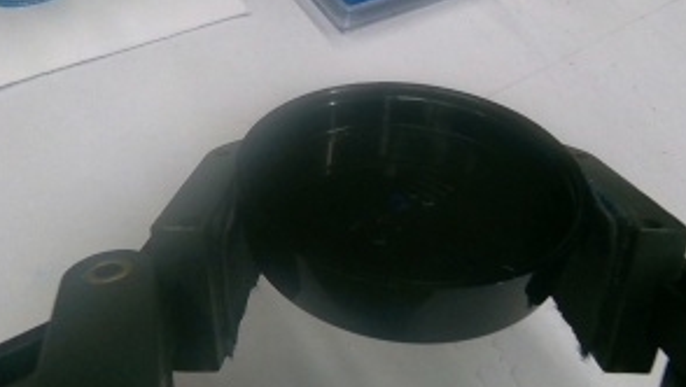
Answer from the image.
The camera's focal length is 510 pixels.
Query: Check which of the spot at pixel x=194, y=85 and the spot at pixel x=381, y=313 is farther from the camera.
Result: the spot at pixel x=194, y=85
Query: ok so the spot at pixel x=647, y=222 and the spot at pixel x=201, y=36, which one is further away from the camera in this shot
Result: the spot at pixel x=201, y=36
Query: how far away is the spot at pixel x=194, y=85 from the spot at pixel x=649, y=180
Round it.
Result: ~0.18 metres
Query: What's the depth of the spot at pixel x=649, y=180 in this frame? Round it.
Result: ~0.20 metres
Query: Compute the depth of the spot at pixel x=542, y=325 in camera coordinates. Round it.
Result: ~0.16 metres
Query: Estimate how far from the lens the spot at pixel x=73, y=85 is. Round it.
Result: ~0.17 metres
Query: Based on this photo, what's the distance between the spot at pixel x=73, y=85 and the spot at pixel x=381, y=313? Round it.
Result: ~0.15 metres
